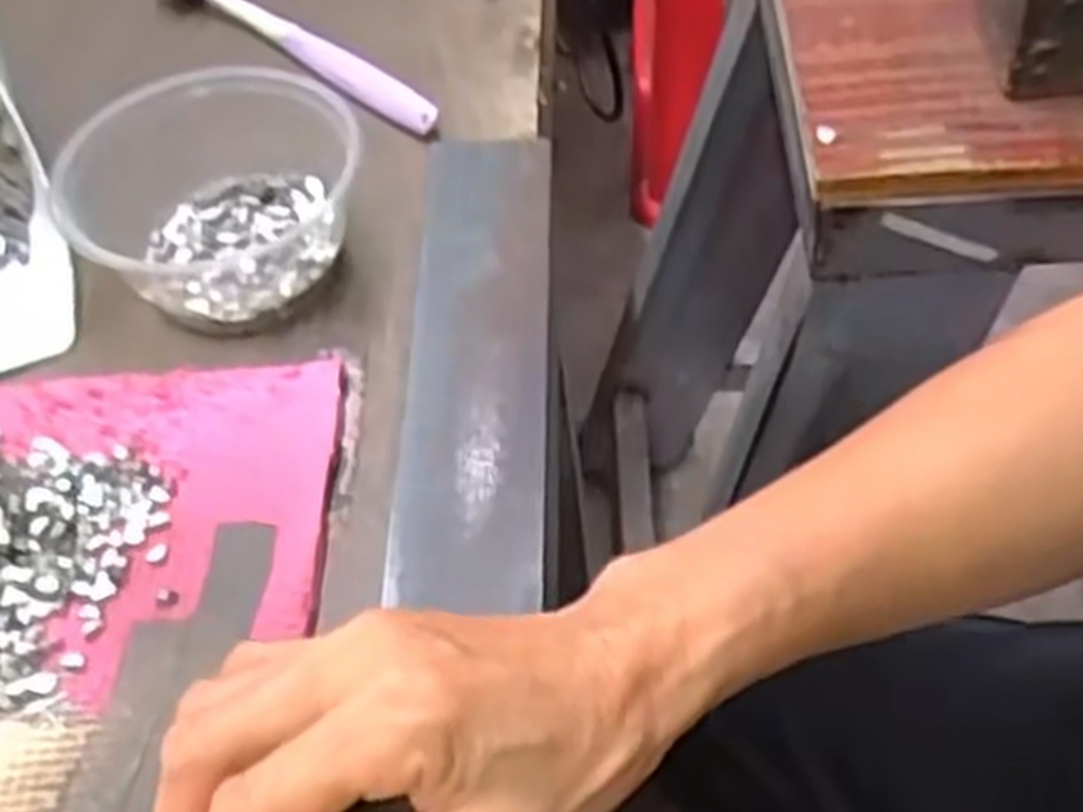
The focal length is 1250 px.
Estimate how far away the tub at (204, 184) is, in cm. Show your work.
Edges: (49, 199), (348, 199)
Physical size ≈ 11.1 cm
Size in the image = 348 - 49 = 299 px
Depth = focal length × physical size / size in the image = 1250 × 11.1 / 299 = 46.4 cm
